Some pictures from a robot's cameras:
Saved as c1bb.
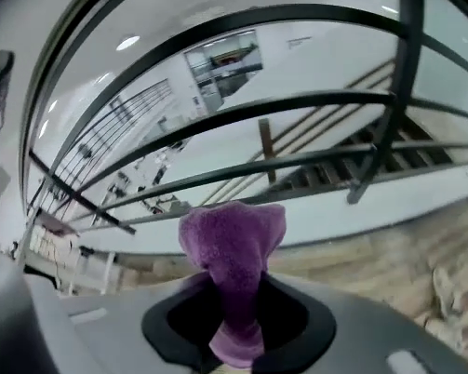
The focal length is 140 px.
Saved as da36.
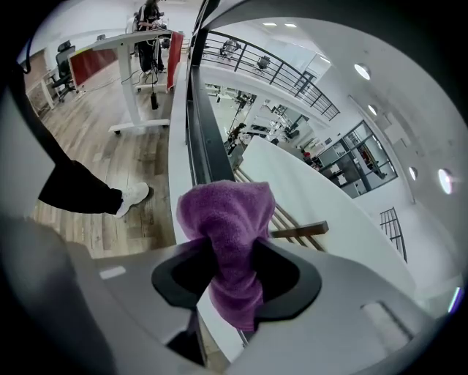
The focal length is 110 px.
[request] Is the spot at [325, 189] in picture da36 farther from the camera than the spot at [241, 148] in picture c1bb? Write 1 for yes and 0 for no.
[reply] 0
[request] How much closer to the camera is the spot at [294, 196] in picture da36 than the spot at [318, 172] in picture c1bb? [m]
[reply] 0.28 m.
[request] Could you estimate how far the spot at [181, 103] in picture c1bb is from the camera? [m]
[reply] Roughly 6.98 m.
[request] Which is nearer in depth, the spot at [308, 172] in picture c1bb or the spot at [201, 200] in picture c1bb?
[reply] The spot at [308, 172] in picture c1bb.
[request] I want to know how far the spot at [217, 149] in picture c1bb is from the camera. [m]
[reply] Roughly 2.18 m.
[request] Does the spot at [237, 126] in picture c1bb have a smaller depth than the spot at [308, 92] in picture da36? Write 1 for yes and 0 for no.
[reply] 1
